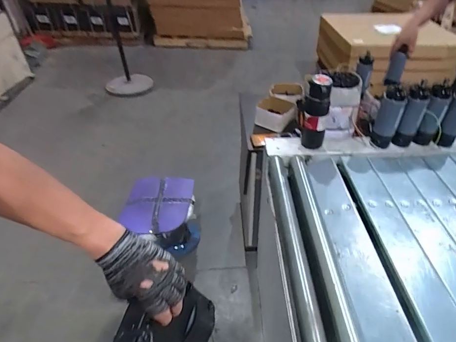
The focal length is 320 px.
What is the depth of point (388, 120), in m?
1.04
